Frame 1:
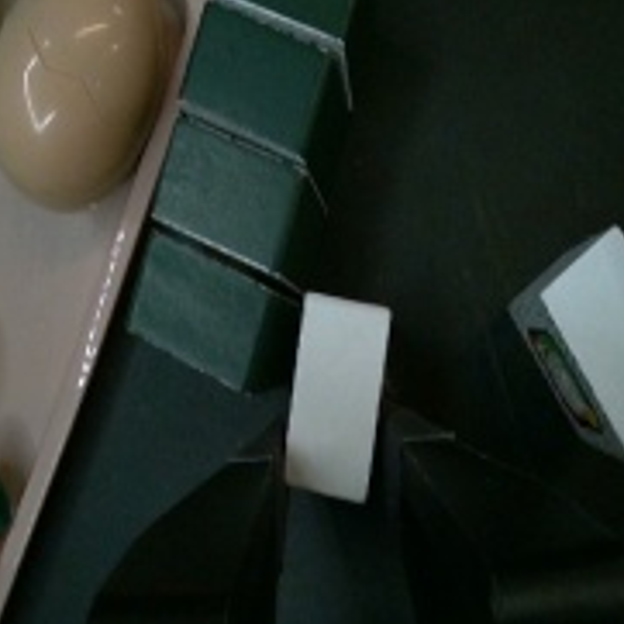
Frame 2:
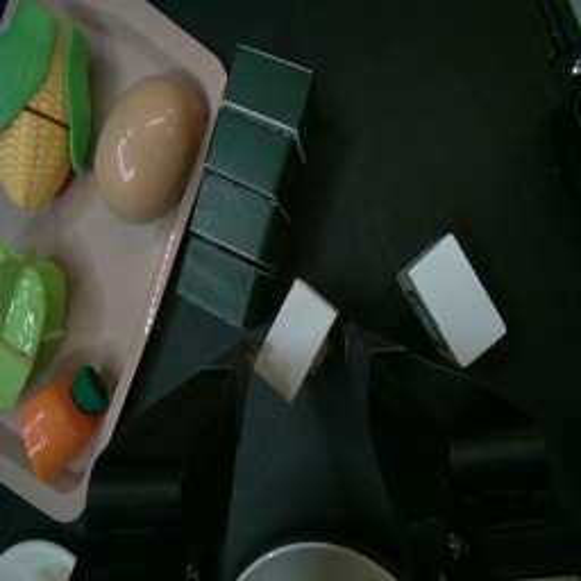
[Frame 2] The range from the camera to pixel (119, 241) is 8.0 inches.
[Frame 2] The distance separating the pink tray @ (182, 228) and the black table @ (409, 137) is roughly 4.8 inches.
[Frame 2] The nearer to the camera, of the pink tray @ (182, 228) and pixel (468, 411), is pixel (468, 411).
